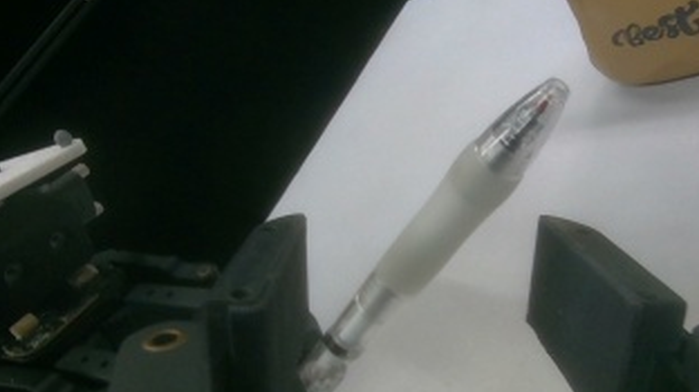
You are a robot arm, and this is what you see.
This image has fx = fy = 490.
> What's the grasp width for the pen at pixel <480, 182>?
1.0 centimetres
